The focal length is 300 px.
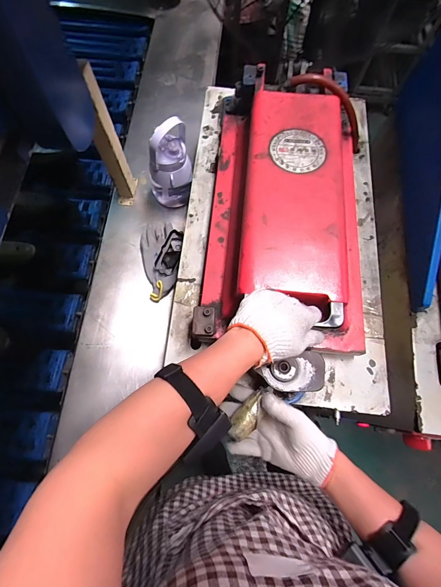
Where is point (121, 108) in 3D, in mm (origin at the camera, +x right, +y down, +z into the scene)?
(-316, -589, 965)

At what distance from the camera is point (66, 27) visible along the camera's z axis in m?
1.12

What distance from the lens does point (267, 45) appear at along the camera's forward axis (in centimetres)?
139.9

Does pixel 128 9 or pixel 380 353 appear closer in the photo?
pixel 380 353

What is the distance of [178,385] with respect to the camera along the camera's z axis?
30.8 cm

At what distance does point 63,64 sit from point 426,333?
74.1cm

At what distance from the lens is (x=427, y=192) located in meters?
0.59

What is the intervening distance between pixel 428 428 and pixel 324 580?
14.95 inches

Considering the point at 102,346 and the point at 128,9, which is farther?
the point at 128,9

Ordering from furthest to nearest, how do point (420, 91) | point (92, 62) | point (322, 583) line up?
point (92, 62)
point (420, 91)
point (322, 583)

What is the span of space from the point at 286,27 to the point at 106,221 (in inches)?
47.50

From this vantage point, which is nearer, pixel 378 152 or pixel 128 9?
pixel 378 152

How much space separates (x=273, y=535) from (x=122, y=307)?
55.5cm

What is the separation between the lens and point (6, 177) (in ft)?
1.37

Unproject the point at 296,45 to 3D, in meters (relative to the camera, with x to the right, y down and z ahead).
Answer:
(0.332, -1.088, 1.332)

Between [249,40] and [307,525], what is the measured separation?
1880 millimetres

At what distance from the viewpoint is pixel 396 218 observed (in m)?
0.67

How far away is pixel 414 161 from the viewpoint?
640mm

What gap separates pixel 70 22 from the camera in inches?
44.84

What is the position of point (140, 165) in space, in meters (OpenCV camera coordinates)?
(-0.233, -0.374, 0.886)

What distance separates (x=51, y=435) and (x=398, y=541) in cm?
65.7

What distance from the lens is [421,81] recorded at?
24.51 inches

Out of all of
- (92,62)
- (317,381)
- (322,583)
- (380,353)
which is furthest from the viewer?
(92,62)
